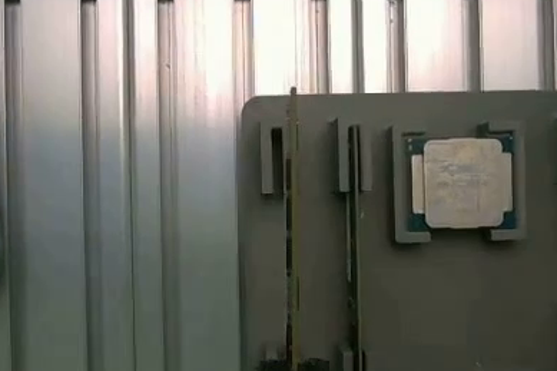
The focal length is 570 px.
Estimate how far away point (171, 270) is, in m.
0.29
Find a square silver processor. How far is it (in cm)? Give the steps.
Position in the image: (463, 176)
Edges: (413, 185), (512, 181)
Apparent span = √((512 − 413)² + (185 − 181)²) = 99 px
Physical span ≈ 4.8 cm
Distance from the camera = focal length × physical span ÷ apparent span = 570 × 4.8 ÷ 99 = 27.6 cm
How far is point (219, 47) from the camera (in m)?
0.29
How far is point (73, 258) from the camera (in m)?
0.29
